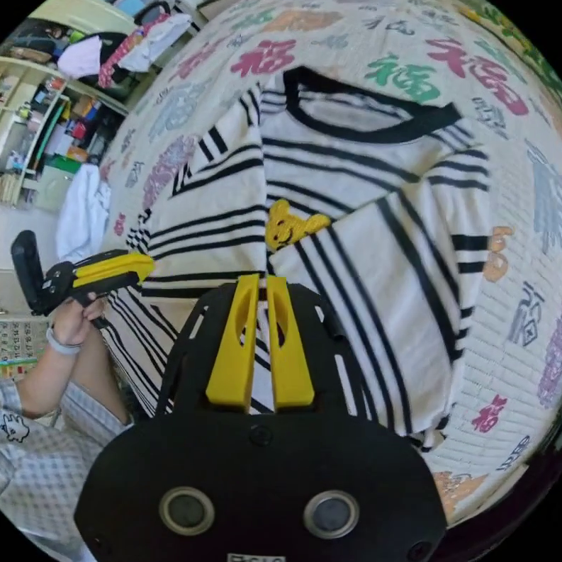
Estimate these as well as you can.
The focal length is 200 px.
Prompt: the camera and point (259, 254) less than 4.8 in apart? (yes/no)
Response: No

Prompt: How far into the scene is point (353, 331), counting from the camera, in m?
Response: 0.169

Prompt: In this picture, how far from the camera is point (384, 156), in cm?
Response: 16.0

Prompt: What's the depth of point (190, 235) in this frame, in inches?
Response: 9.1

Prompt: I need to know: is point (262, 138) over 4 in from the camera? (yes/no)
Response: Yes

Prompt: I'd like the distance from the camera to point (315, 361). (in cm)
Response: 7.0

